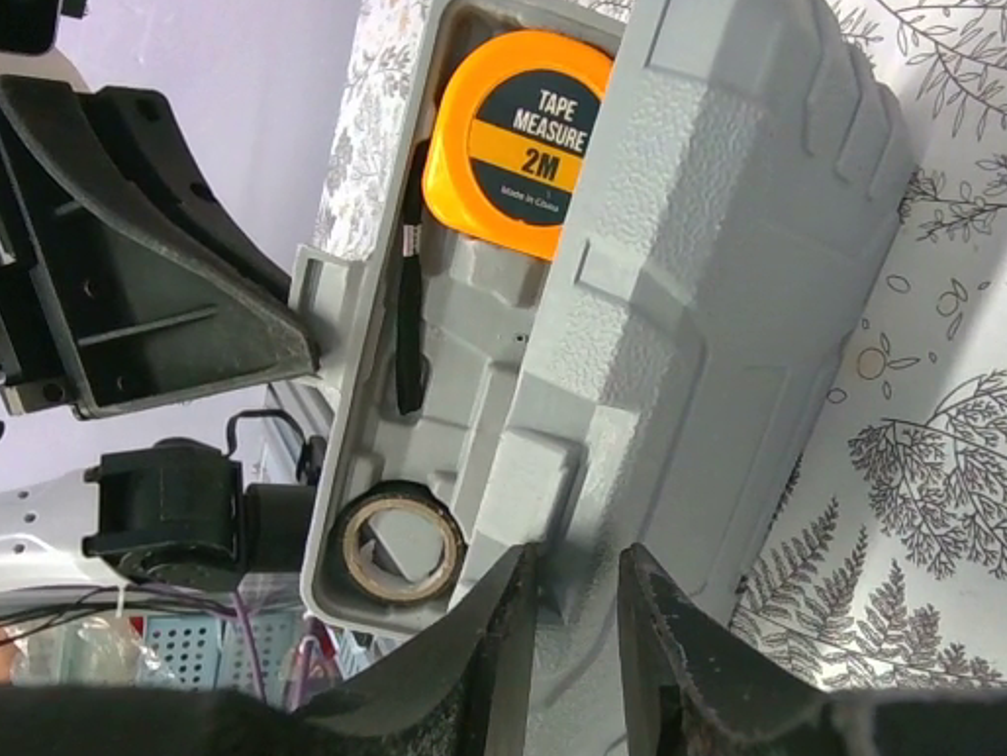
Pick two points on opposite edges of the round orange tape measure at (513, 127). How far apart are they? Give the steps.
Actual size ≈ 4.8 cm
Edge pixels: (478, 237), (544, 32)
Size in the image = √((544 - 478)² + (237 - 32)²) = 215 px
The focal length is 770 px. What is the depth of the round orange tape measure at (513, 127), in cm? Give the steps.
Distance = focal length · actual size / size in the image = 770 · 4.8 / 215 = 17.2 cm
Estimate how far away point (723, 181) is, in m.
0.128
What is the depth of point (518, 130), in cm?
17.8
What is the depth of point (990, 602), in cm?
18.2
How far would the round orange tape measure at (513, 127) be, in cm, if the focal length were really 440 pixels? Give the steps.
Distance = focal length · actual size / size in the image = 440 · 4.8 / 215 = 9.8 cm
